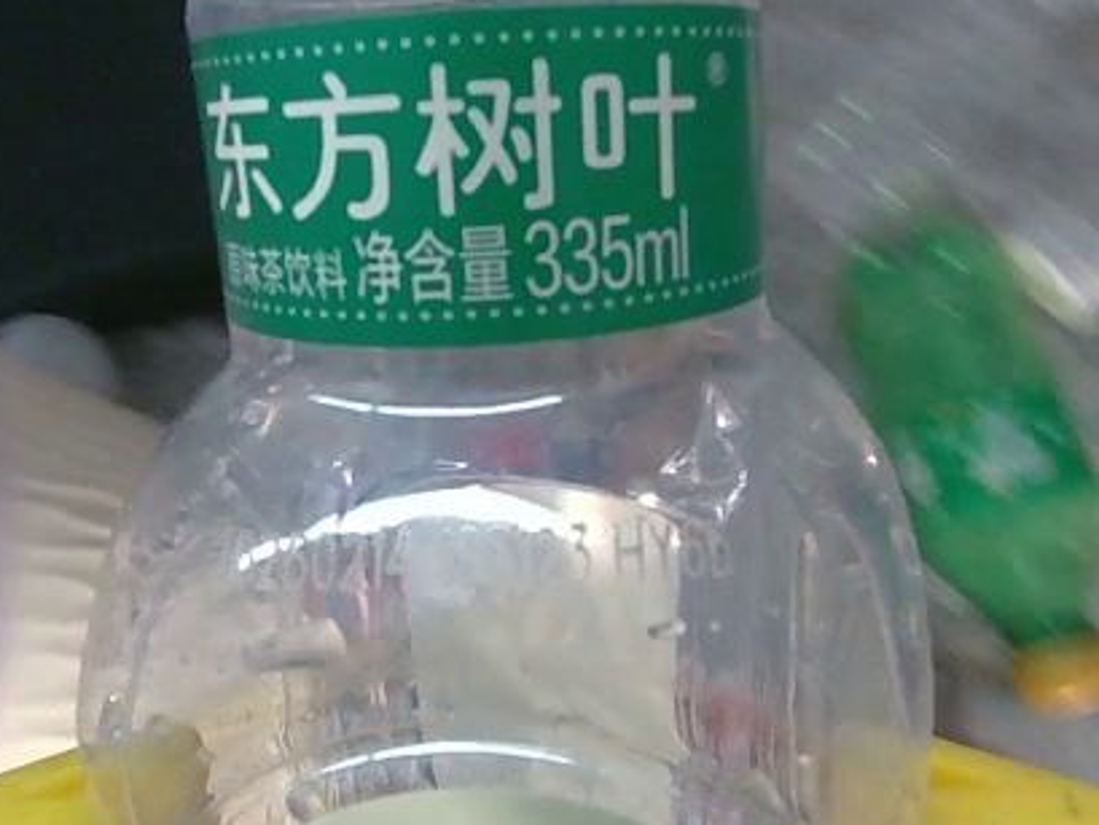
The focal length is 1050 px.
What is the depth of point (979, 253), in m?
0.355
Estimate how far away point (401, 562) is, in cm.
6.7
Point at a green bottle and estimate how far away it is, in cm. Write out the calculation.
Position in the image: (960, 388)
Endpoints: (896, 232), (1088, 711)
Apparent span = sqrt((1088 - 896)^2 + (711 - 232)^2) = 516 px
Physical span: about 16.5 cm
Distance = focal length * physical span / apparent span = 1050 * 16.5 / 516 = 33.6 cm
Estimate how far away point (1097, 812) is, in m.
0.072
